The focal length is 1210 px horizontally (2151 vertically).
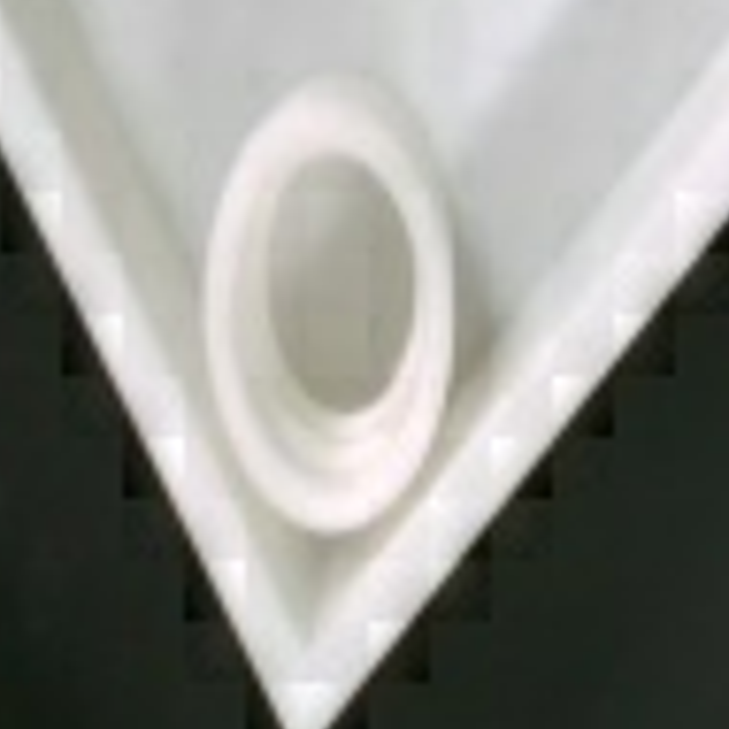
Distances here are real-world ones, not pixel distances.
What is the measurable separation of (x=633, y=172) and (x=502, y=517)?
0.122 ft

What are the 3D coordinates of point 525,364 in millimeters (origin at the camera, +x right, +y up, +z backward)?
(24, 0, -182)

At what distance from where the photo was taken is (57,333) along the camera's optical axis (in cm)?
19.8

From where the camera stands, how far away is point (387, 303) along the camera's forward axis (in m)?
0.191

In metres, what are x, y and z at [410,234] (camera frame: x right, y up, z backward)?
(0.007, 0.011, -0.189)

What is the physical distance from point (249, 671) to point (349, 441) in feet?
0.095

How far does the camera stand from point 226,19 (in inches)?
7.49

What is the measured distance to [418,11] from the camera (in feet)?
0.616

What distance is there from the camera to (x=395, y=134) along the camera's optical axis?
7.20 inches

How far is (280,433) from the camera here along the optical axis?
190 mm

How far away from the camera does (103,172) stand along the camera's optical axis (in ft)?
0.613

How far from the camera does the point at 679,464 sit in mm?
192

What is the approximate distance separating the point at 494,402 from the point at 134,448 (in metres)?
0.058

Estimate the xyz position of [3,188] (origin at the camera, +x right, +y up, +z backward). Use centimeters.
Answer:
(-5.5, 1.5, -19.7)

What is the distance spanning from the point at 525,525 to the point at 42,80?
81 mm

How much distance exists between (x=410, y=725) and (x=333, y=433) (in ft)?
0.103

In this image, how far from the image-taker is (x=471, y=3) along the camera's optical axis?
187 millimetres

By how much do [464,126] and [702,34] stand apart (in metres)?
0.037
